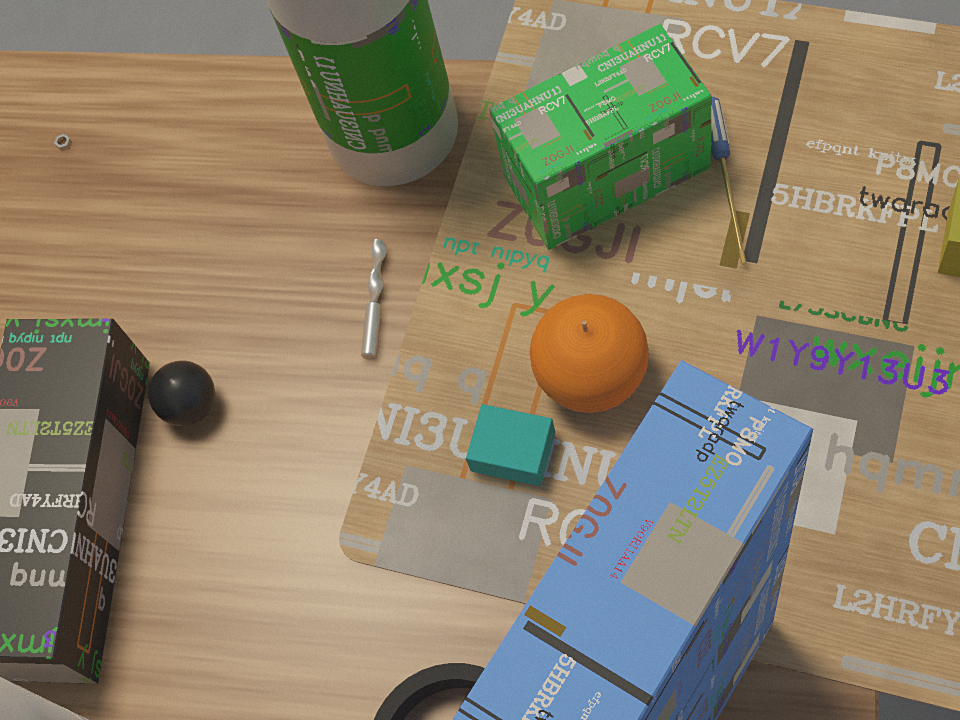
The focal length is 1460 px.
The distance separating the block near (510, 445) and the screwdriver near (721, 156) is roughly 23.3 cm.
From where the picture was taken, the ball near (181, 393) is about 86.3 cm away.
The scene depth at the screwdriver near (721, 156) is 91.1 cm.
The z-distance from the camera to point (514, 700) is 50.7 cm.
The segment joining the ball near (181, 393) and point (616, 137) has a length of 29.6 cm.
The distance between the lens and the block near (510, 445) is 83.6 cm.
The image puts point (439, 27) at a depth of 196.4 cm.
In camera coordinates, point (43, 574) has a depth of 79.7 cm.
